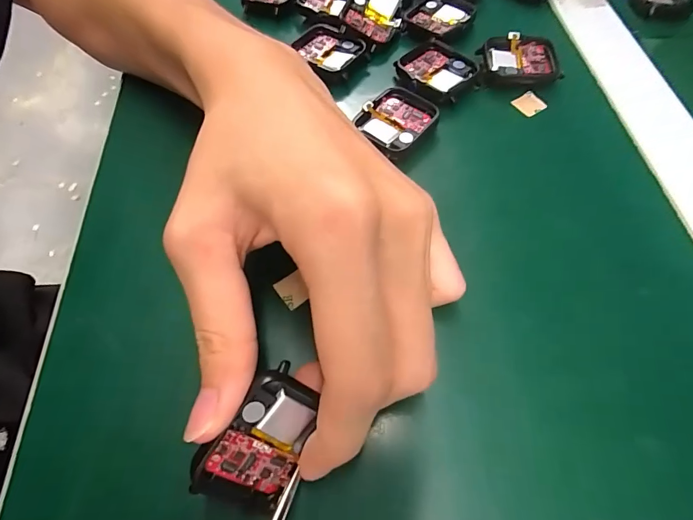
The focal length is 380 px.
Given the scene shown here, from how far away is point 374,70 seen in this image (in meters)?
0.243

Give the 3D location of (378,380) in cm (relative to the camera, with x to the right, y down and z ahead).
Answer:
(0.9, 3.2, 10.1)

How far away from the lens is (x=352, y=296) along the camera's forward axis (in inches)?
3.98

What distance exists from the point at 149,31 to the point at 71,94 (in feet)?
4.869

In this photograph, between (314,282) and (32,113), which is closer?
(314,282)

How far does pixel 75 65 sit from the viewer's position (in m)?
1.289

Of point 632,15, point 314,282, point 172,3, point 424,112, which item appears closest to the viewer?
point 314,282

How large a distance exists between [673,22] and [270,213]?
0.329m

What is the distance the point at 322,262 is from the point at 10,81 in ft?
5.556

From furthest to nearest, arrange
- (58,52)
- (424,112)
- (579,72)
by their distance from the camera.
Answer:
(58,52) > (579,72) > (424,112)

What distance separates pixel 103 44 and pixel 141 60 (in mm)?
43

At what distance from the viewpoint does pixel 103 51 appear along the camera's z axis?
23.0 cm

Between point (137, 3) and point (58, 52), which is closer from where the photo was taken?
point (137, 3)

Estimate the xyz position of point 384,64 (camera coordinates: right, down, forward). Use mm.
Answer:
(25, -126, 246)

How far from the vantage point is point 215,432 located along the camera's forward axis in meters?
0.115

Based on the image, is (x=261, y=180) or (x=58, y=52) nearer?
(x=261, y=180)

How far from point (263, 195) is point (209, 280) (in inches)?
1.31

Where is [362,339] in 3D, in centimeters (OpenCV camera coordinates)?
(0.4, 2.1, 10.1)

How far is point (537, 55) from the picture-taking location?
234mm

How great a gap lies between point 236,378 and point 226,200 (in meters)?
0.057

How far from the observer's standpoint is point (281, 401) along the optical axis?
128 mm

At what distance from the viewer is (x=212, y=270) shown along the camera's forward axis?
0.123 m

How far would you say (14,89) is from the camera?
1266 millimetres
